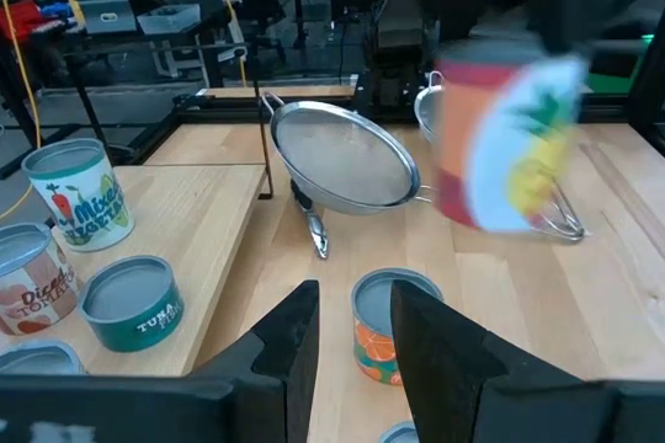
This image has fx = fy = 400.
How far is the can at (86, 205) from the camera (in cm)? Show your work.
True size ≈ 10.1 cm
Opposite edges: (56, 143), (107, 247)
Size in pixels = √((107 - 56)² + (247 - 143)²) = 116 px
Distance from the camera = focal length × true size / size in pixels = 400 × 10.1 / 116 = 34.8 cm
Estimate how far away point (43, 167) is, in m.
0.332
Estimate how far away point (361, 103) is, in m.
0.646
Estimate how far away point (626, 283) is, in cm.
34.9
